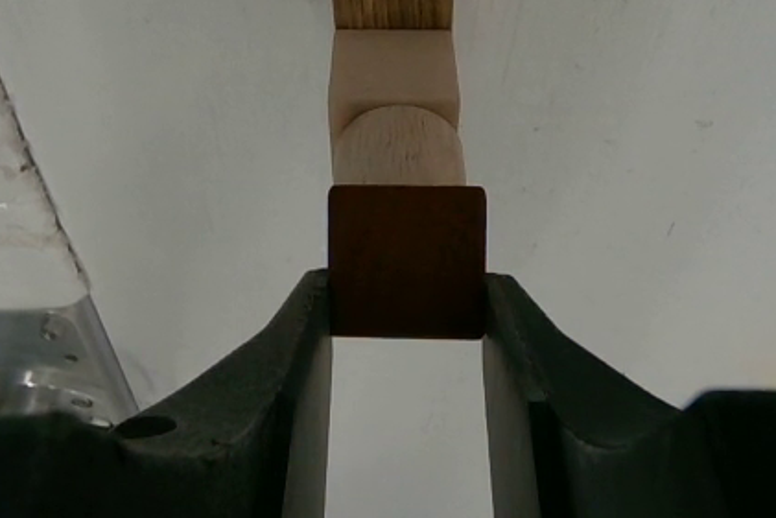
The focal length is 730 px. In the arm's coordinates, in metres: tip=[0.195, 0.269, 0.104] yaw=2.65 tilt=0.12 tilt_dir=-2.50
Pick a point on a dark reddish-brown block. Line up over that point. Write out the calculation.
Dark reddish-brown block: at (408, 262)
Where the gripper would land: (415, 268)
Gap right in the image ≈ -0.002 m
Gap up in the image ≈ 0.014 m
Image right, in the arm's axes = (cos(yaw), sin(yaw)) = (cos(2.65), sin(2.65)) = (-0.882, 0.472)
Image up, in the arm's axes = (-sin(yaw), cos(yaw)) = (-0.472, -0.882)
Move = gap right * image right + gap up * image up = -0.002 * (-0.882, 0.472) + 0.014 * (-0.472, -0.882) = (-0.005, -0.013) m
Goal = tip + move = (0.195, 0.269) + (-0.005, -0.013) = (0.190, 0.256) m
Length of the move = sqrt((-0.005)^2 + (-0.013)^2) = 0.014 m
Lined up before the move (within 0.02 m)? 0.014 < 0.02, so yes
